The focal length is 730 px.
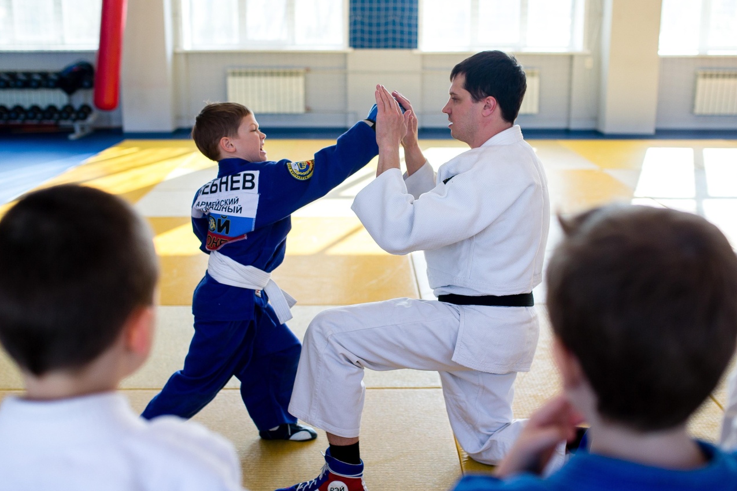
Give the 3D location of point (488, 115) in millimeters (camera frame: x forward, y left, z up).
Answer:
(2346, -385, 419)

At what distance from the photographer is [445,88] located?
11084 millimetres

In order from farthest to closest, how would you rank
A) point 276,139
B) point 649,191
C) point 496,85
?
point 276,139, point 649,191, point 496,85

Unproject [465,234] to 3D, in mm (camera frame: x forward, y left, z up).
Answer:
(2108, -279, 31)

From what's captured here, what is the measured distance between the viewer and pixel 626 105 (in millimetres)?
10688

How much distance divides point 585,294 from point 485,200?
1.28m

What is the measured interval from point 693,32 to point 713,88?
2.94ft

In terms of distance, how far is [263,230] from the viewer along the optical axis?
2.38 metres

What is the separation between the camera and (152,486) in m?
0.92

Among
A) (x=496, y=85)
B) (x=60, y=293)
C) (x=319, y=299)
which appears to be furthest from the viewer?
(x=319, y=299)

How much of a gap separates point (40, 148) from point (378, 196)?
8579 millimetres

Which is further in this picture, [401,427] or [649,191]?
[649,191]

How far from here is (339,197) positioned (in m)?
6.54

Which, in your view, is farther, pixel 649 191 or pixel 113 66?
pixel 113 66

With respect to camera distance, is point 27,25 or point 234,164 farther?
point 27,25

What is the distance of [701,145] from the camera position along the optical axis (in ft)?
31.1

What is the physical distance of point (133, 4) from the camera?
1027cm

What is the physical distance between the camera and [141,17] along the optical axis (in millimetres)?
10311

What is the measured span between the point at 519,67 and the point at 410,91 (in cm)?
876

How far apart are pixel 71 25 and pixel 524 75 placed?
34.1 feet

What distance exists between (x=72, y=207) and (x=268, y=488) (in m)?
1.53

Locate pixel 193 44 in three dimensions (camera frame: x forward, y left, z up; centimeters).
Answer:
(1124, 267, 306)

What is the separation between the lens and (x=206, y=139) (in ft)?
7.98
